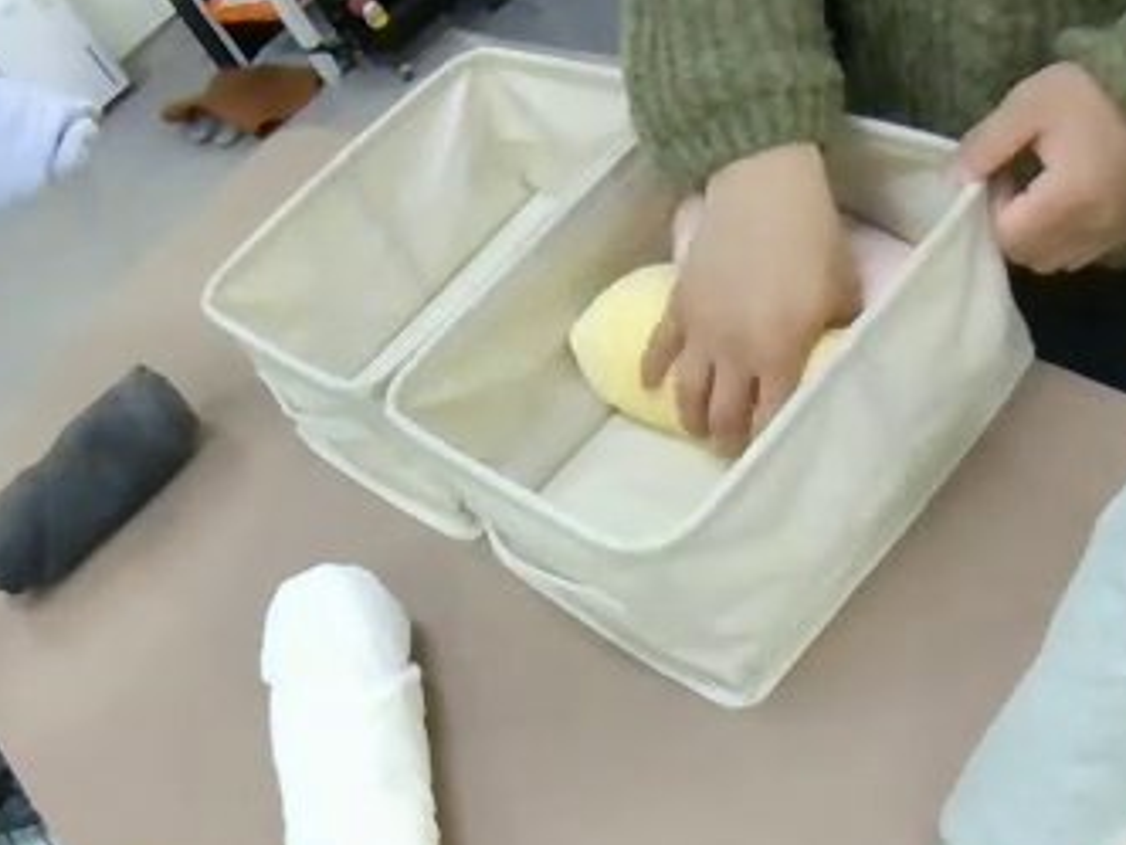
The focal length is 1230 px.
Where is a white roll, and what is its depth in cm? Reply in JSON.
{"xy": [347, 710], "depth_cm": 62.8}
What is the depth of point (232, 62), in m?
3.568
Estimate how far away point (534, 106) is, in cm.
82.5
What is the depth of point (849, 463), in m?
0.561
